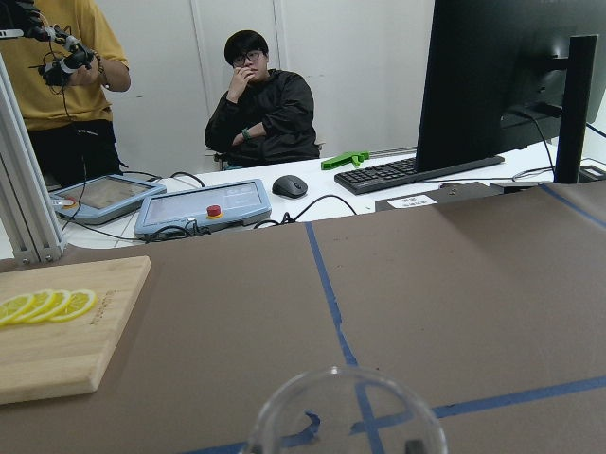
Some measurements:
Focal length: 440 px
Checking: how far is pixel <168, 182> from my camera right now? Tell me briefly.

The z-distance from the camera to pixel <168, 182> is 124.6 centimetres.

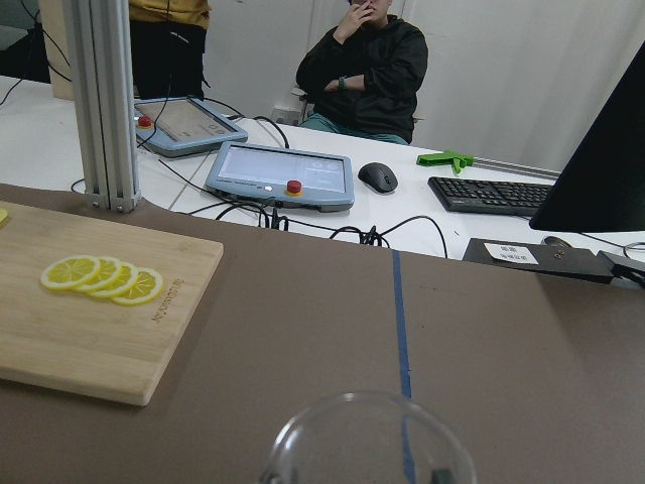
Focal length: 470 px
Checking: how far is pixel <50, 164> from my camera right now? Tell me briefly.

The z-distance from the camera to pixel <50, 164> is 92.4 centimetres.

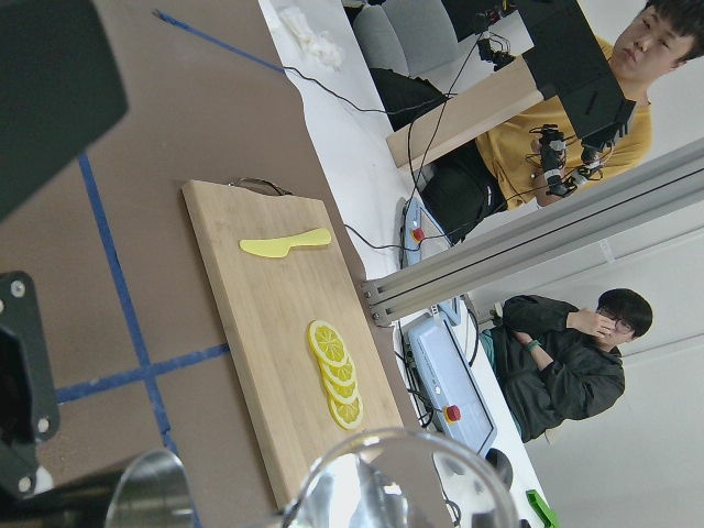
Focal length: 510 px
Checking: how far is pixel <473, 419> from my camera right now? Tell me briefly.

The z-distance from the camera to pixel <473, 419> is 105.5 centimetres.

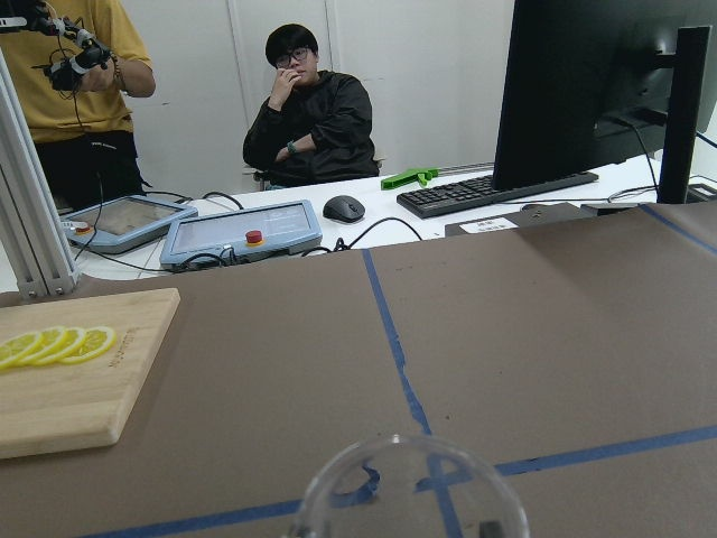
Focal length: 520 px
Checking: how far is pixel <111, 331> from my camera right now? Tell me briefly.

The z-distance from the camera to pixel <111, 331> is 52.1 centimetres.

